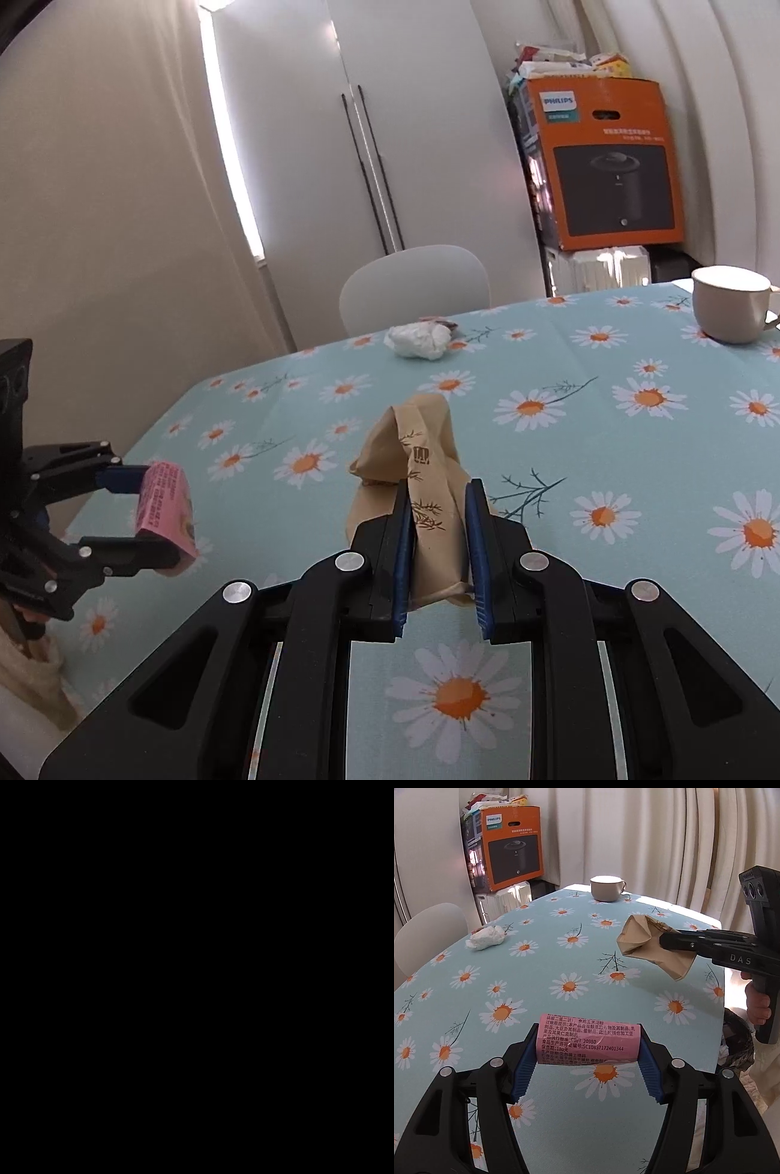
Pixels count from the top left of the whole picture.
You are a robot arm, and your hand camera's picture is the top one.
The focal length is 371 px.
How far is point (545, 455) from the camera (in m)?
0.25
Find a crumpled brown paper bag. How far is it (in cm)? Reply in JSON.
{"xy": [408, 444], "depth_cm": 12.1}
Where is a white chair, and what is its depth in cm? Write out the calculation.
Position in the image: (418, 281)
Opposite edges: (338, 302), (486, 271)
Size in the image = sqrt((486 - 338)**2 + (302 - 271)**2) = 151 px
Physical size ~ 39.4 cm
Depth = focal length * physical size / size in the image = 371 * 39.4 / 151 = 96.8 cm
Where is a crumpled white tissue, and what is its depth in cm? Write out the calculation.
Position in the image: (418, 341)
Opposite edges: (386, 334), (451, 341)
Size in the image = sqrt((451 - 386)**2 + (341 - 334)**2) = 65 px
Physical size ~ 8.1 cm
Depth = focal length * physical size / size in the image = 371 * 8.1 / 65 = 46.2 cm
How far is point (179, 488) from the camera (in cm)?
16.6
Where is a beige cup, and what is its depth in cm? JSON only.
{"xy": [735, 311], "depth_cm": 27.6}
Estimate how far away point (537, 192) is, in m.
1.02
